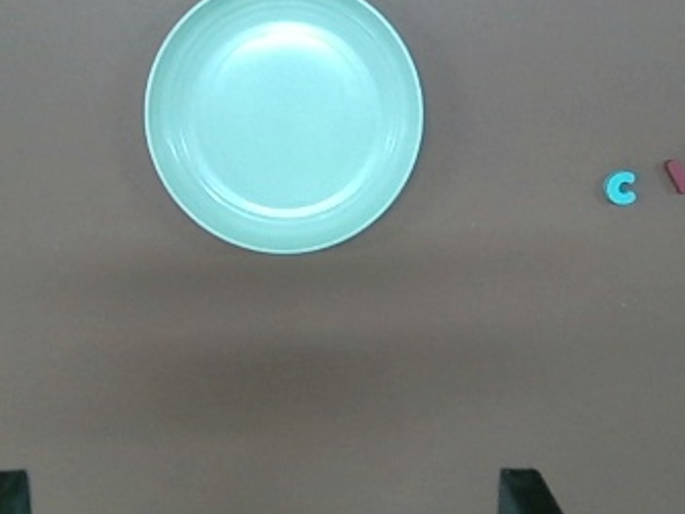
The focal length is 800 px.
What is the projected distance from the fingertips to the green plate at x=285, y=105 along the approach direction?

426 mm.

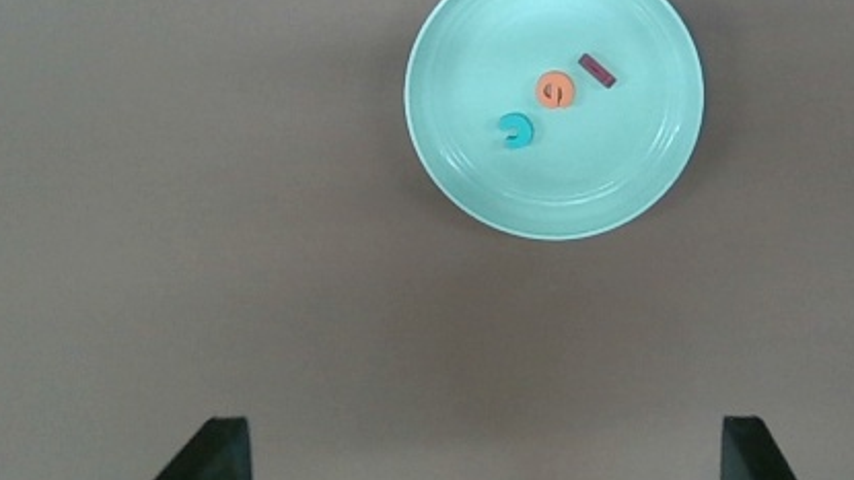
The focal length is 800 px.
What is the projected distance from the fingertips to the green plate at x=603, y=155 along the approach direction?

396 mm.

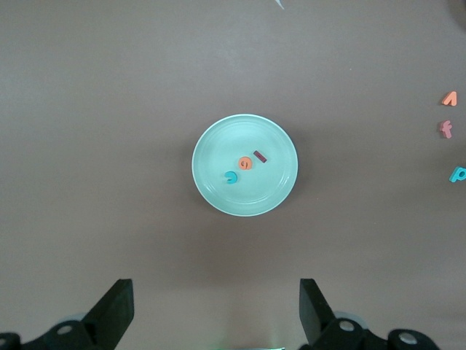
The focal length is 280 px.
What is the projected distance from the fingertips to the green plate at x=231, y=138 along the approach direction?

378 mm.

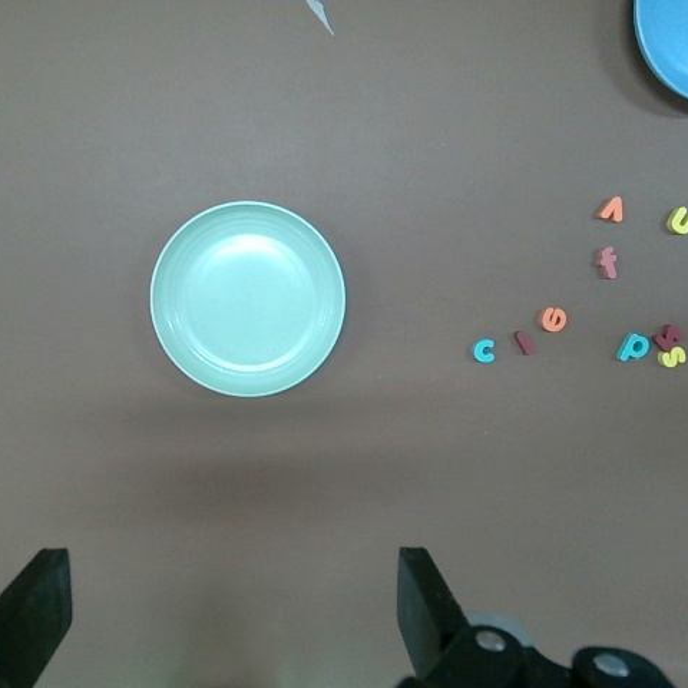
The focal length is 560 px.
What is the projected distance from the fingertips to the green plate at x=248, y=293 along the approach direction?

426 mm.

